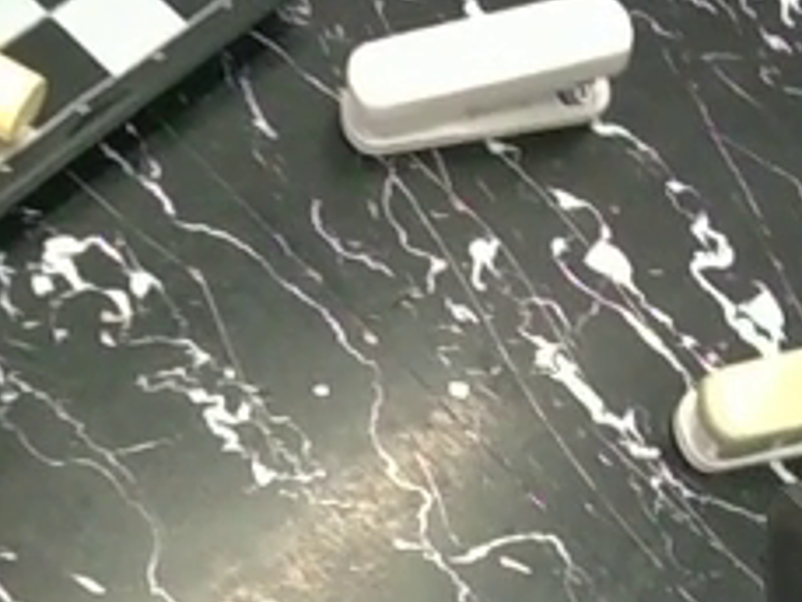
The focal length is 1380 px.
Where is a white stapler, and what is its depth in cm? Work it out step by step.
Position in the image: (520, 71)
Edges: (339, 109), (627, 49)
Size in pixels = √((627 − 339)² + (109 − 49)²) = 294 px
Physical size ≈ 10.6 cm
Depth = focal length × physical size ÷ size in pixels = 1380 × 10.6 ÷ 294 = 49.8 cm
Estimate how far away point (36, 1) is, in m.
0.499
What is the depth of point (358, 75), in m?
0.491
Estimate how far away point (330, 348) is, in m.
0.486
